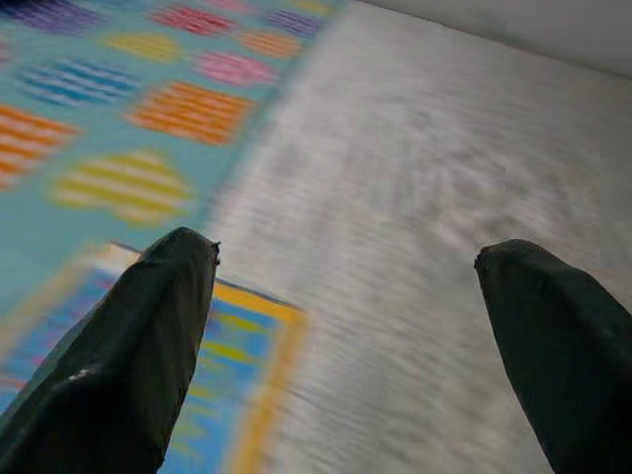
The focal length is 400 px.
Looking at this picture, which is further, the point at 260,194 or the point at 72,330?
the point at 260,194

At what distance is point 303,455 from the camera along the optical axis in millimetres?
240

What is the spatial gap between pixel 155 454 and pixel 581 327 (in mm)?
74

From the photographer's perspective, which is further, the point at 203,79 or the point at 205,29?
the point at 205,29

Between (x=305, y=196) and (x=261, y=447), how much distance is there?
0.25m

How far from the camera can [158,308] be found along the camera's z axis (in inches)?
2.63

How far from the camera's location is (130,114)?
1.574 feet

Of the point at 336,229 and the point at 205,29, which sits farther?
the point at 205,29

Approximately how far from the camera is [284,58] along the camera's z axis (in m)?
0.69

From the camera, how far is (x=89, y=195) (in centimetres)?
36.9

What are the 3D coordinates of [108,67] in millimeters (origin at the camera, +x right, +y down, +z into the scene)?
(-286, -226, 553)

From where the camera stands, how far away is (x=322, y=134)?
0.53 metres

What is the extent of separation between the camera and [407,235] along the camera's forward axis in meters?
0.41

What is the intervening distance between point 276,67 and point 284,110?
0.14 metres

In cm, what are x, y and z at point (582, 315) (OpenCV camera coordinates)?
(4.4, 1.4, 6.6)

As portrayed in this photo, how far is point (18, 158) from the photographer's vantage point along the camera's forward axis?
38.9cm

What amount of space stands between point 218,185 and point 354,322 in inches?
7.81

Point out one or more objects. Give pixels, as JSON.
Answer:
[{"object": "book", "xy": [237, 336]}]
